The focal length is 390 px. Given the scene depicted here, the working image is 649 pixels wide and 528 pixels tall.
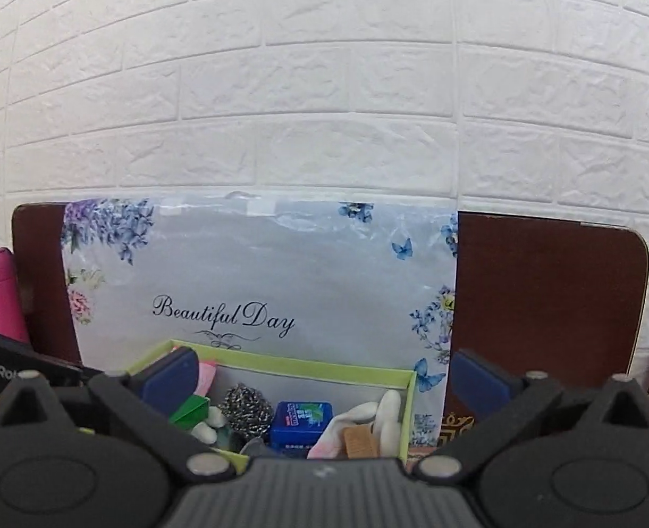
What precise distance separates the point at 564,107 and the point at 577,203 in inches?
3.81

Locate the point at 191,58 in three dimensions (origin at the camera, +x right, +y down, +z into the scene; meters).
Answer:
(-0.153, -0.235, 0.393)

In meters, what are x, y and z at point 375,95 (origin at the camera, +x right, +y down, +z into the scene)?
(0.050, -0.164, 0.360)

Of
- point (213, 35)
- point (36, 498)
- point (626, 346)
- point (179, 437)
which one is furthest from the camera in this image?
point (213, 35)

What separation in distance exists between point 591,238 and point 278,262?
310 millimetres

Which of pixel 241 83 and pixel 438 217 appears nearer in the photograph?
pixel 438 217

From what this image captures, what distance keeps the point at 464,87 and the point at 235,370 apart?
0.378 meters

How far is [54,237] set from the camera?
1.532ft

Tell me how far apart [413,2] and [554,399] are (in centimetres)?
39.1

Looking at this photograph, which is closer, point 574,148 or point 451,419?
point 574,148

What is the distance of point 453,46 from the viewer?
0.331m

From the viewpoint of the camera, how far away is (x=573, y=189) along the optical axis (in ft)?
1.089

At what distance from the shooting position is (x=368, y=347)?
383 mm

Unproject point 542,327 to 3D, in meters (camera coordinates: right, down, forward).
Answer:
(0.212, 0.063, 0.341)

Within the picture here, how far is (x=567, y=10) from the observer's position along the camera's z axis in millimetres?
290

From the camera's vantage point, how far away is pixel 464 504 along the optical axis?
47mm

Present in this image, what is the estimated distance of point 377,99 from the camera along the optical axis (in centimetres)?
36.0

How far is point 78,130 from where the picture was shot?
17.66 inches

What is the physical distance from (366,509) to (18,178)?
0.702 m

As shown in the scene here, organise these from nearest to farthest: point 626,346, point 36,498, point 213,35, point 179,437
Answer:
point 36,498 → point 179,437 → point 626,346 → point 213,35

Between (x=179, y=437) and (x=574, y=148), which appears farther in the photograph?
(x=574, y=148)

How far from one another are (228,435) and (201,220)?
0.219 meters

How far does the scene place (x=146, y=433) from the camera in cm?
6.3
